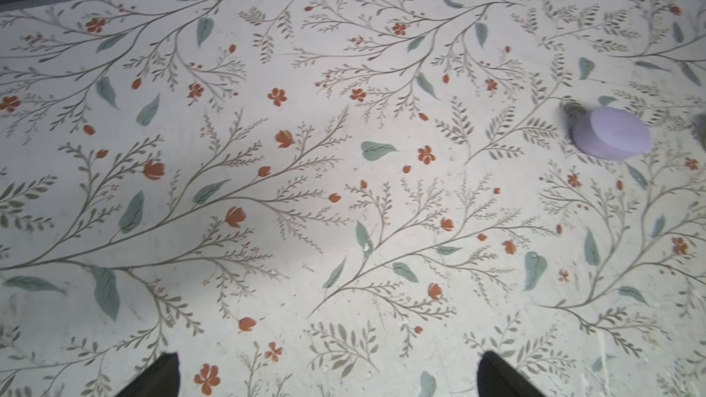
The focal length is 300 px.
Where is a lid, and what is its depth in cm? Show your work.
Position in the image: (620, 129)
Edge pixels: (590, 118), (651, 140)
Span in pixels = √((651 − 590)² + (140 − 118)²) = 65 px
Physical span ≈ 5.9 cm
Distance = focal length × physical span / span in pixels = 300 × 5.9 / 65 = 27.2 cm
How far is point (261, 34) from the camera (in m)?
0.293
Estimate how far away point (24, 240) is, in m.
0.220
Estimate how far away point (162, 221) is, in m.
0.234
